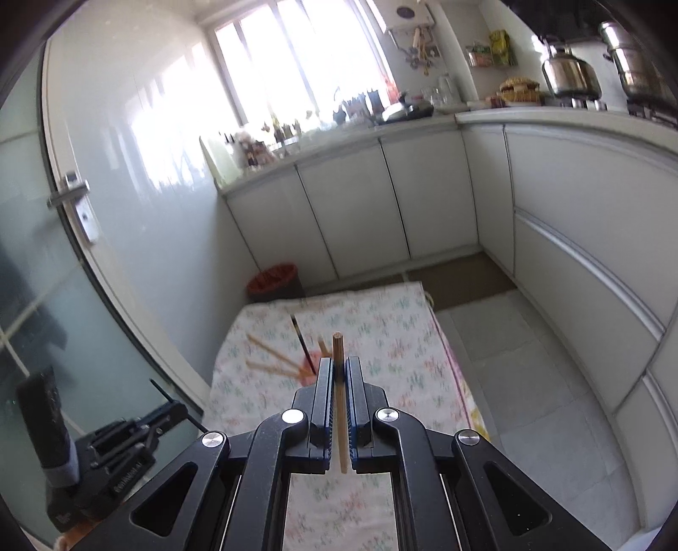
camera-nearest of the point at (271, 93) and the point at (495, 176): The point at (495, 176).
Euclidean the point at (145, 271)–the point at (529, 189): 1.24 metres.
straight-line distance the point at (365, 240) to the point at (436, 246): 0.39 metres.
